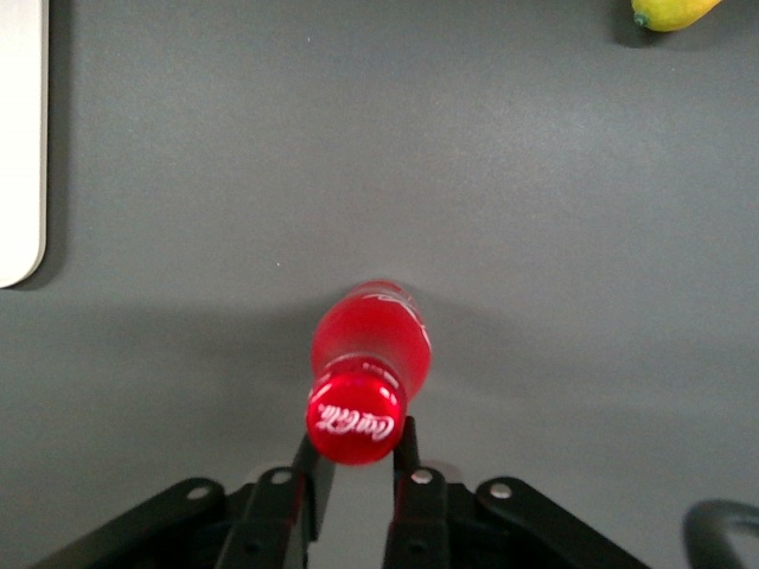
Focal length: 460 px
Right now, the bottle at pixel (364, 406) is 3.6 centimeters from the gripper tips.
